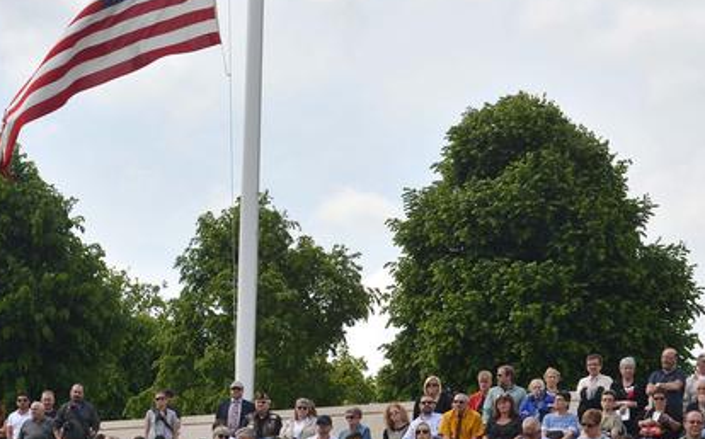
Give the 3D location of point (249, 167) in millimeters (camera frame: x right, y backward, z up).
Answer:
(-1590, -27579, 802)

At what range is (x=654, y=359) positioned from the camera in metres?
46.1

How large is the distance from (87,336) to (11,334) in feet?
7.59

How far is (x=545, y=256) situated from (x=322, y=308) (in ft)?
61.8

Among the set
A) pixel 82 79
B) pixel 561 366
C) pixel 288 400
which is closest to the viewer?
pixel 82 79

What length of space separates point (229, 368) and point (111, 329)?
25.4 feet

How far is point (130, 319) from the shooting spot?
2099 inches

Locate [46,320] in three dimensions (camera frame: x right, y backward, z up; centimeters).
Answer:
(-851, -4991, -283)

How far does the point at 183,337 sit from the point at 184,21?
35.7m

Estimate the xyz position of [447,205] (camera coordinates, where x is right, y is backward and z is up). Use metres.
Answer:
(2.63, -49.41, 0.40)

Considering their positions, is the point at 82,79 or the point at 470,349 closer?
the point at 82,79

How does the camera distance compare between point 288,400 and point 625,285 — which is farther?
point 288,400

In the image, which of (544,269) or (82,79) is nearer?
(82,79)

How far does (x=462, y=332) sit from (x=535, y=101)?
8891mm

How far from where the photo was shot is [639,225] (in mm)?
50313

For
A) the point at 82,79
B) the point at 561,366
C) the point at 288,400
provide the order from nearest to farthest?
the point at 82,79, the point at 561,366, the point at 288,400

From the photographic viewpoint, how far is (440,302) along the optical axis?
4773cm

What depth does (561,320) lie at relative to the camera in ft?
150

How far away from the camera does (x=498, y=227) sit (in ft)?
158

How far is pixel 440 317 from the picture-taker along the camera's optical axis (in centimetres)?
4651

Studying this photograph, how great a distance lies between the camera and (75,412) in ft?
93.1

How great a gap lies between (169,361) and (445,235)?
1510cm

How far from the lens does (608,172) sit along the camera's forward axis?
50.5 m
